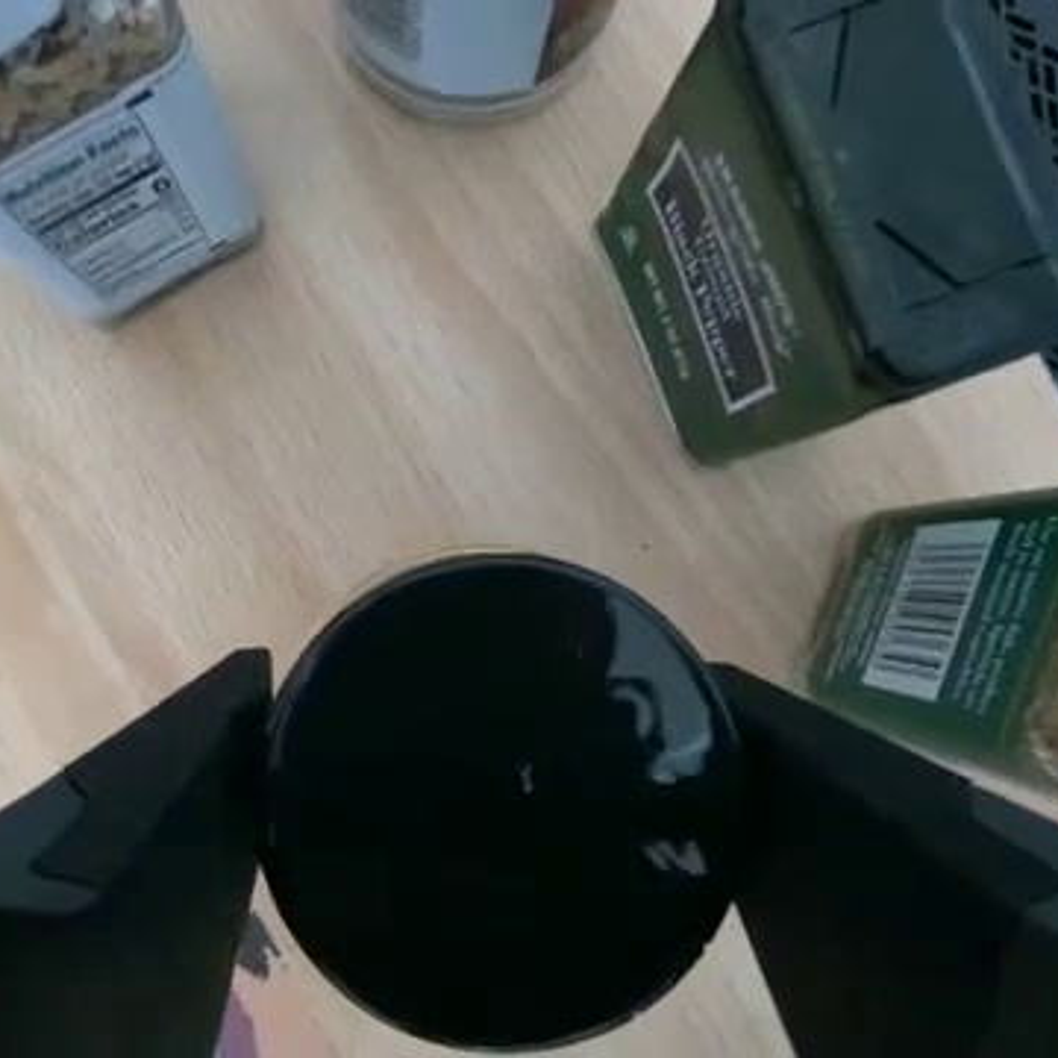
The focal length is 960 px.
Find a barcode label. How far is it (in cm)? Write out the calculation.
Location: (938, 577)
Edge pixels: (897, 692), (959, 524)
Size in pixels = sqrt((959 - 897)^2 + (692 - 524)^2) = 179 px
True size ≈ 2.8 cm
Distance from the camera = focal length * true size / size in pixels = 960 * 2.8 / 179 = 15.0 cm
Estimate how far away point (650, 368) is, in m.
0.193
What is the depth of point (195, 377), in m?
0.197
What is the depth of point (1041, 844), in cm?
6.6
